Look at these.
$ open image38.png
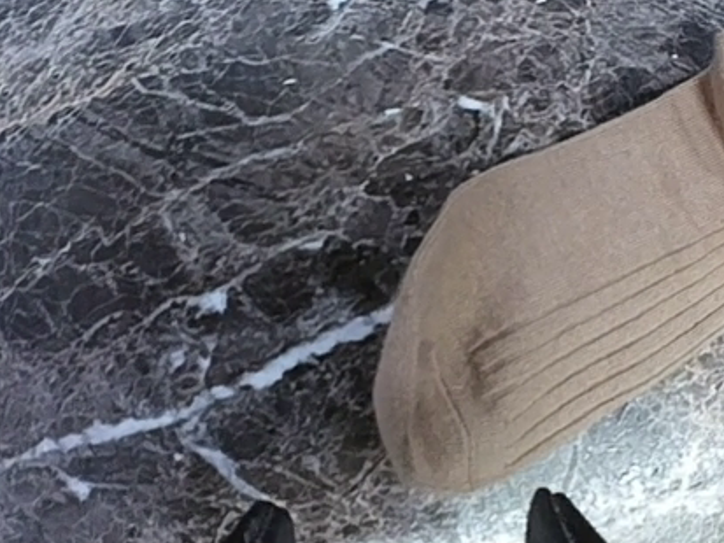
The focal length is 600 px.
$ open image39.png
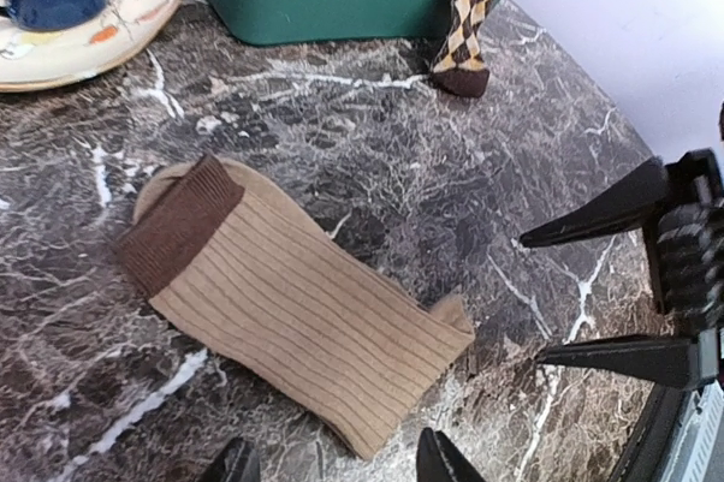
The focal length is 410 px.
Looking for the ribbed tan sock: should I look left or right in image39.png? left
